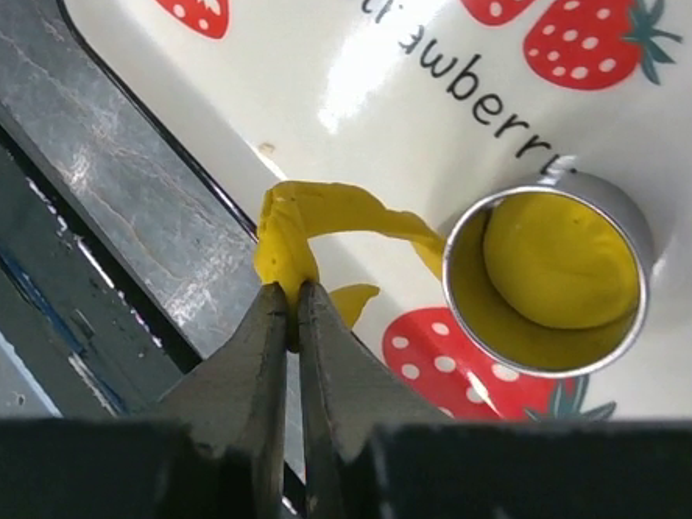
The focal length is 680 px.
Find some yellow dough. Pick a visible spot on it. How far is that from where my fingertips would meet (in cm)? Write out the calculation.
Where the fingertips would meet: at (295, 296), depth ≈ 14.9 cm
Yellow dough: at (558, 259), depth ≈ 22.8 cm
Forward = object depth - fingertip depth = 22.8 - 14.9 = 7.9 cm
Right of the fingertips ≈ 8.9 cm
Down from the fingertips ≈ -0.4 cm
Straight-line distance = sqrt(forward^2 + right^2 + down^2) = sqrt(7.9^2 + 8.9^2 + (-0.4)^2) = 11.9 cm
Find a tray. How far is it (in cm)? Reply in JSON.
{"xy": [448, 14], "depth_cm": 22.9}
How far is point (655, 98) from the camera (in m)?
0.203
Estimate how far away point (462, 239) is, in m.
0.225
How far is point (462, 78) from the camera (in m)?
0.233
